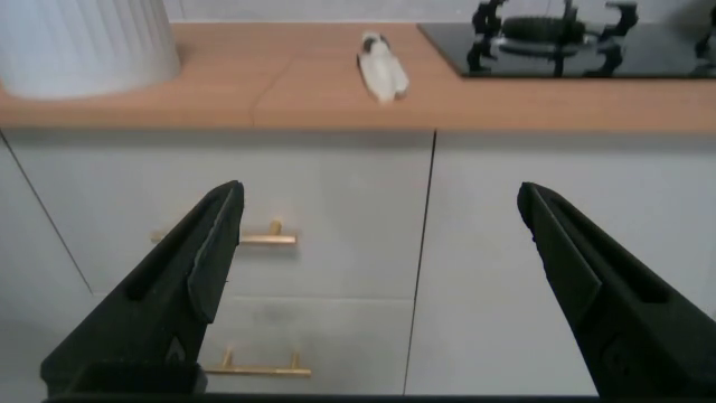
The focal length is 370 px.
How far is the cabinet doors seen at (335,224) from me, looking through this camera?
approximately 40.5 cm

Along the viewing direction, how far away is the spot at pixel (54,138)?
approximately 33.4 cm

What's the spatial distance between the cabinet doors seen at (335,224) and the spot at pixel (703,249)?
approximately 44.5 cm

